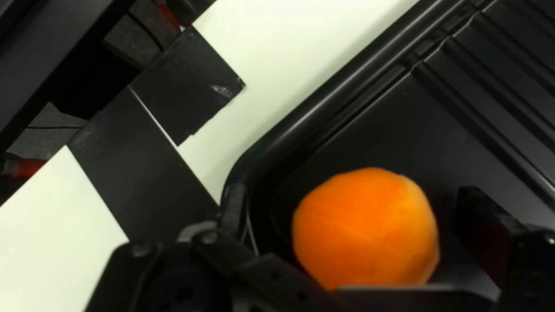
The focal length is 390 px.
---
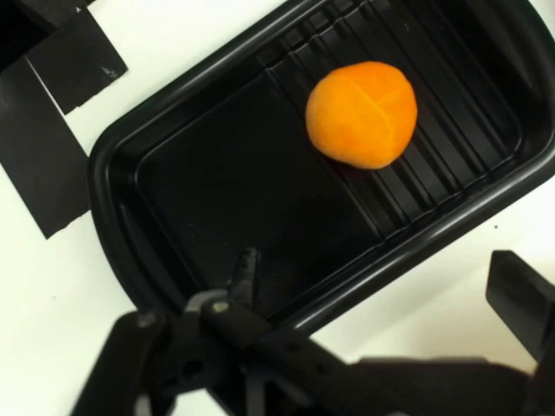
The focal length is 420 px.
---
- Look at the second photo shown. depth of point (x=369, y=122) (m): 0.20
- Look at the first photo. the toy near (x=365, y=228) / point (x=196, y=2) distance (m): 0.18
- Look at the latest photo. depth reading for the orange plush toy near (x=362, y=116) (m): 0.20
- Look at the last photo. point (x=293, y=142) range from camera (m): 0.25
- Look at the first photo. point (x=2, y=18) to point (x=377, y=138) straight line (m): 0.24
